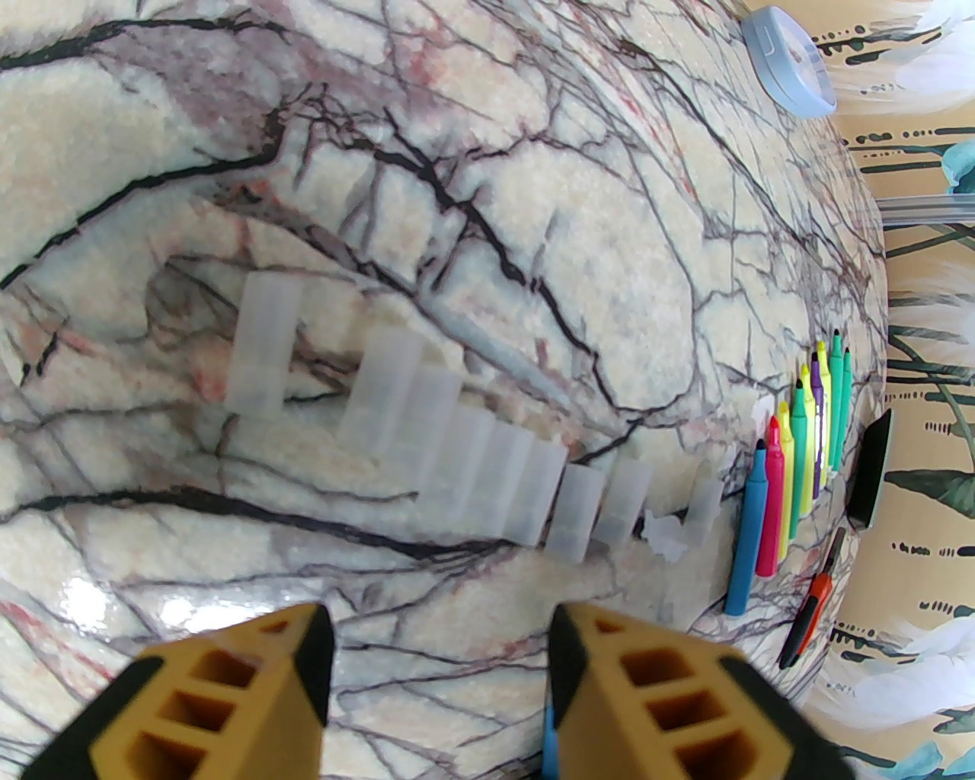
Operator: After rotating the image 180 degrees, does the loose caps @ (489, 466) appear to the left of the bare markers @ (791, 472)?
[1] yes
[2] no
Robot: [2]
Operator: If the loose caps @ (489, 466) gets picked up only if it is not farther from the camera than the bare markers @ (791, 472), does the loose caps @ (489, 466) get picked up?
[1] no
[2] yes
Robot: [2]
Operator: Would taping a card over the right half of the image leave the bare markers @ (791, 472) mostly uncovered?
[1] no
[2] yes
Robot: [1]
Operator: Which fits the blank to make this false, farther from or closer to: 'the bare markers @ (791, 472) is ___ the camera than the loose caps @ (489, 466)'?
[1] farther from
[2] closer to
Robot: [2]
